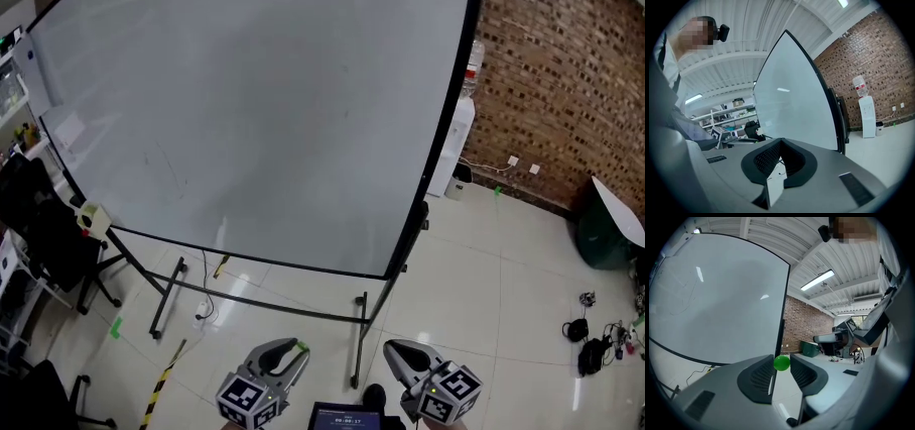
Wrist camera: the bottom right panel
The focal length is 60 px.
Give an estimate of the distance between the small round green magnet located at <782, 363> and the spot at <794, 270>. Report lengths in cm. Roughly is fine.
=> 283
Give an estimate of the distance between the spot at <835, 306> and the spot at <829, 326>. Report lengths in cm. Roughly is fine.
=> 207
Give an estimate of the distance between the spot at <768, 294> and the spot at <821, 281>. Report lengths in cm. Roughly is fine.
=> 224
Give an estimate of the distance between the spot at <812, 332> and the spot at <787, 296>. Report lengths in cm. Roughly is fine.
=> 273
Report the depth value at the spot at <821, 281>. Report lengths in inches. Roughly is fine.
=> 68
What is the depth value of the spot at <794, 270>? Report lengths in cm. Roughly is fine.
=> 197
